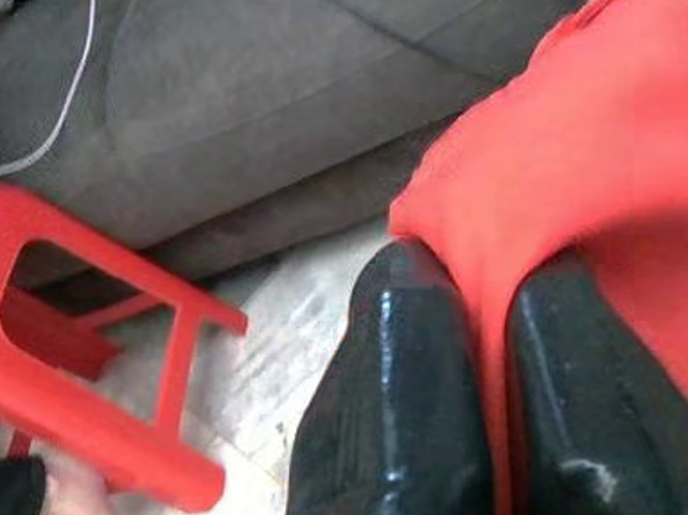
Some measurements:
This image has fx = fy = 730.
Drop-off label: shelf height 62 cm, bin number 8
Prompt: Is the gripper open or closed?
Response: open

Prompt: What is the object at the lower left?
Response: a red plastic stool

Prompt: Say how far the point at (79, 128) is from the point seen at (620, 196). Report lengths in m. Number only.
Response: 0.902

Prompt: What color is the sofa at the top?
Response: dark gray

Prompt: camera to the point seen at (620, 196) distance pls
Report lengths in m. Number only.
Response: 0.084

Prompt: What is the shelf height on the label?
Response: 62 cm

